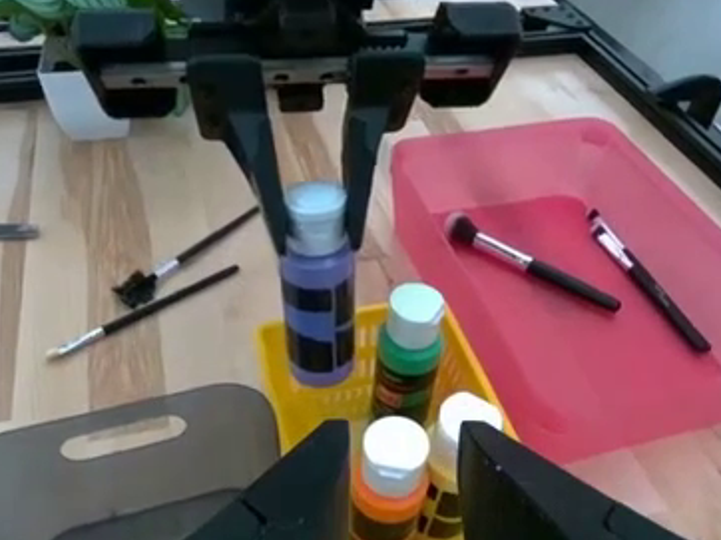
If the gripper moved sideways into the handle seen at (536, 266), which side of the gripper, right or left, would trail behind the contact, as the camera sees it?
Left.
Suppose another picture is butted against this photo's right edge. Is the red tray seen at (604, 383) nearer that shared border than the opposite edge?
Yes.
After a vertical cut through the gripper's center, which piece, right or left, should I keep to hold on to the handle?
Right.
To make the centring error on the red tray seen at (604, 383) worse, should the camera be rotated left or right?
Left.
